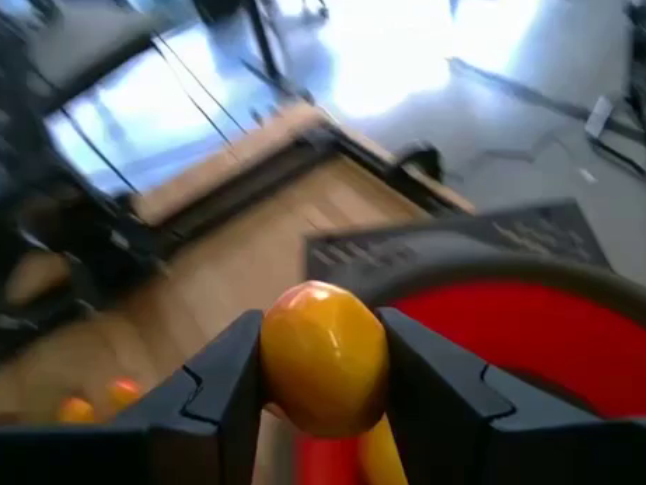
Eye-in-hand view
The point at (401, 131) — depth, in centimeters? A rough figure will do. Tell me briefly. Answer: In this image, the depth of the point at (401, 131) is roughly 208 centimeters.
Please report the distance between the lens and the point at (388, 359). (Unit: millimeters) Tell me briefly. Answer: The distance from the camera to the point at (388, 359) is 92 millimeters.
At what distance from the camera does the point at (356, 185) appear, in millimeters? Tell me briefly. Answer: From the lens, the point at (356, 185) is about 630 millimeters away.
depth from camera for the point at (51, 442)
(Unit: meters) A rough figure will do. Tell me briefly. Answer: The range from the camera to the point at (51, 442) is 0.03 meters.
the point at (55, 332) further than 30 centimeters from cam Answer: Yes
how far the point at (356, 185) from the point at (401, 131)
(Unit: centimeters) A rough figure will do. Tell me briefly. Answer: The 3D distance between the point at (356, 185) and the point at (401, 131) comes to 154 centimeters.
